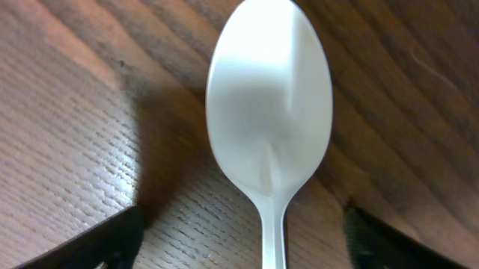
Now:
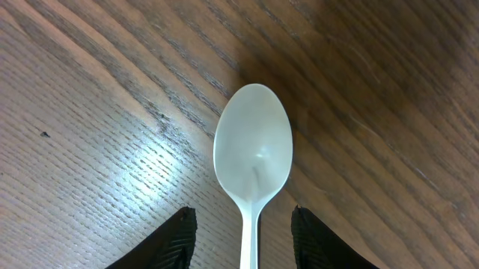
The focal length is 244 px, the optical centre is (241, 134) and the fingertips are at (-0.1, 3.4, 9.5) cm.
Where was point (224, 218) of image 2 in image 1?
[223, 215]
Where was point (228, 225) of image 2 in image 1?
[229, 224]
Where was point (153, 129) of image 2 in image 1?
[110, 85]
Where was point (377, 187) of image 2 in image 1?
[447, 166]
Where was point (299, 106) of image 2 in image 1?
[333, 41]
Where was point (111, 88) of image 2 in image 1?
[39, 21]
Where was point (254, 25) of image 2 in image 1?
out of view
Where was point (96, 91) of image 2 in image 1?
[16, 26]
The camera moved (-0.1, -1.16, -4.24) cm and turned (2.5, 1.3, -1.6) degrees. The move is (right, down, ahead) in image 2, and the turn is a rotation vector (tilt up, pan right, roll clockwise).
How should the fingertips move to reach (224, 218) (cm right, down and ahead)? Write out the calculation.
In image 1: (223, 215)
Lens distortion: small
Corrected for the turn = (223, 215) rotated by (-2.5, -1.3, 1.6) degrees = (215, 227)
Shift in x = 215 - 224 = -9 px, too small to triangulate
Depth by eye ≈ 13.7 cm
Right of the camera = (x - centre x) × depth / focal length = (224 - 241) × 13.7 / 244 = -1.0 cm
Down from the camera = (y - centre y) × depth / focal length = (218 - 134) × 13.7 / 244 = 4.7 cm
Offset = (right, down, depth) - fingertips = (-1.0, 4.7, 13.7) - (-0.1, 3.4, 9.5) = (-0.9, 1.3, 4.2) cm
Between the fingers? no
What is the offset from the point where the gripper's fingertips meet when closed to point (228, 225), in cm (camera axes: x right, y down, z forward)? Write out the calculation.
In image 1: (229, 224)
Lens distortion: small
Corrected for the turn = (229, 224) rotated by (-2.5, -1.3, 1.6) degrees = (220, 236)
Shift in y = 236 - 225 = 11 px
Pixels from centre = 236 - 134 = 102 px
Depth = (focal length × move down - pixels from centre × move ahead) / shift = (244 × (-1.16) - 102 × (-4.24)) / 11 = (-283.04 - (-432.48)) / 11 = 149.44 / 11 = 13.6 cm
Right of the camera = (x - centre x) × depth / focal length = (228 - 241) × 13.6 / 244 = -0.7 cm
Down from the camera = (y - centre y) × depth / focal length = (225 - 134) × 13.6 / 244 = 5.1 cm
Offset = (right, down, depth) - fingertips = (-0.7, 5.1, 13.6) - (-0.1, 3.4, 9.5) = (-0.6, 1.7, 4.1) cm
Between the fingers? no
